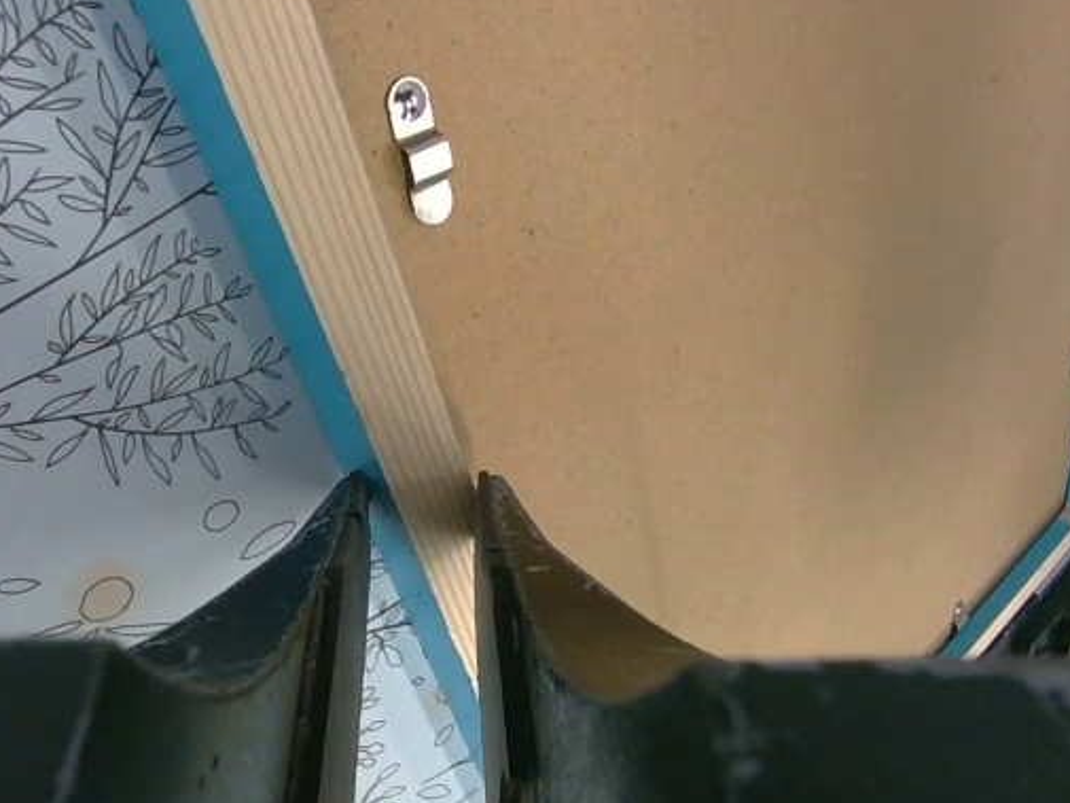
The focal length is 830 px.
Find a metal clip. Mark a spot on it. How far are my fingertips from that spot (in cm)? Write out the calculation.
Where the fingertips would meet: pixel (418, 499), depth ≈ 14.9 cm
Metal clip: pixel (429, 159), depth ≈ 12.8 cm
Forward = object depth − fingertip depth = 12.8 − 14.9 = -2.1 cm
Right of the fingertips ≈ 0.2 cm
Down from the fingertips ≈ -5.5 cm
Total distance = √(forward² + right² + down²) = √((-2.1)² + 0.2² + (-5.5)²) = 5.9 cm
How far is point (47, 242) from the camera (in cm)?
11.2
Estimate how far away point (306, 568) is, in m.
0.099
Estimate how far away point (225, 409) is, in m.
0.136
